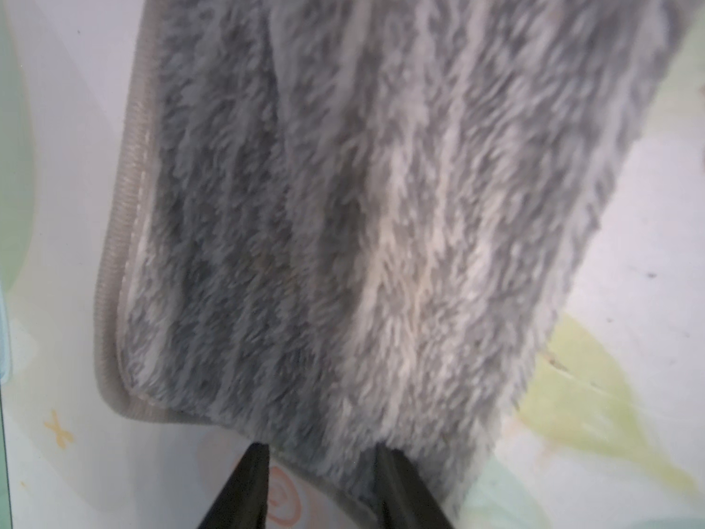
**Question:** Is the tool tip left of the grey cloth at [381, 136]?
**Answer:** yes

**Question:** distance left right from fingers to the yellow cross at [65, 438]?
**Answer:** left: 13.6 centimetres

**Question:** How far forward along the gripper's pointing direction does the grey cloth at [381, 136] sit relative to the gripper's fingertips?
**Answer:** approximately 1.3 centimetres

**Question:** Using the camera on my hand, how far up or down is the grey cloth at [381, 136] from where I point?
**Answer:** up: 7.9 centimetres

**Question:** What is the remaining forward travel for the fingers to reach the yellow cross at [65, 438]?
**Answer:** approximately 4.5 centimetres

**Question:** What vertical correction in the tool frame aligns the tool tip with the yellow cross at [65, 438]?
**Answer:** down: 6.4 centimetres

